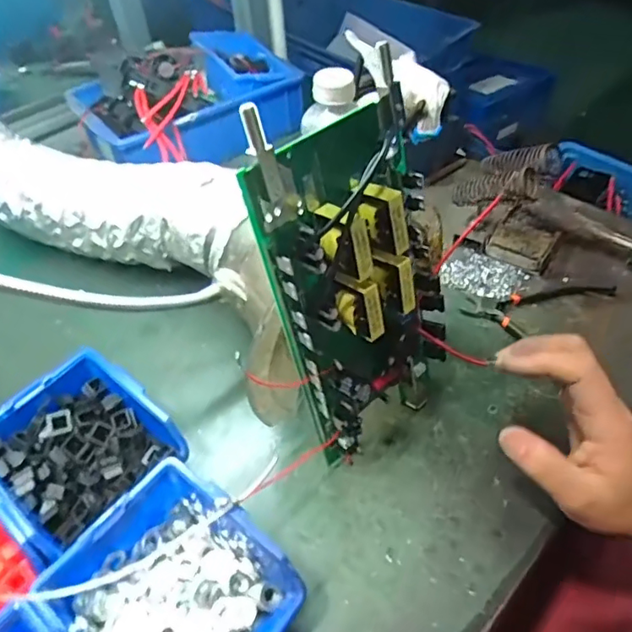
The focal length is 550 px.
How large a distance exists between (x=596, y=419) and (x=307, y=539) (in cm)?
22.2

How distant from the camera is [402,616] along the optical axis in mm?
374

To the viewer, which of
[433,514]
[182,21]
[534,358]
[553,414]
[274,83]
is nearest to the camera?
[534,358]

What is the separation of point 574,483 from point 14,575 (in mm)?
377

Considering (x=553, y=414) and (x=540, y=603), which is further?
(x=540, y=603)

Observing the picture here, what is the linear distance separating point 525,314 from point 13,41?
117.1 centimetres

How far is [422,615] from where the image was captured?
0.37 meters

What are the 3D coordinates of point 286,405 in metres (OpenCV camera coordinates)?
(-0.025, 0.074, 0.450)

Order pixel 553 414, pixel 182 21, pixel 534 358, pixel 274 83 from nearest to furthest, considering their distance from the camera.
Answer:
pixel 534 358
pixel 553 414
pixel 274 83
pixel 182 21

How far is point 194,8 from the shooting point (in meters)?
0.97

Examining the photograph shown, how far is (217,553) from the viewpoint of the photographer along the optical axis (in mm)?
387

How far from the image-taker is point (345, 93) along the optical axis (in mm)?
545

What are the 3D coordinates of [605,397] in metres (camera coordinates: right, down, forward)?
(0.181, 0.051, 0.342)

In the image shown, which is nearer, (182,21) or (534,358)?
(534,358)

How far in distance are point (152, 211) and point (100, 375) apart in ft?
0.56

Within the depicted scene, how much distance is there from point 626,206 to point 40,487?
1.11 metres

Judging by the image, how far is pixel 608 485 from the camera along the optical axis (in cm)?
34.7

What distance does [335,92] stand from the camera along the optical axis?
1.780 ft

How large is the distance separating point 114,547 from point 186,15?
3.094 ft

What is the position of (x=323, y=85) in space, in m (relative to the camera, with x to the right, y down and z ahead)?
(0.007, -0.230, 0.546)

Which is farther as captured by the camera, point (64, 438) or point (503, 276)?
point (503, 276)

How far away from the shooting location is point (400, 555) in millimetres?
403

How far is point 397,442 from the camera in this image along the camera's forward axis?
466 millimetres
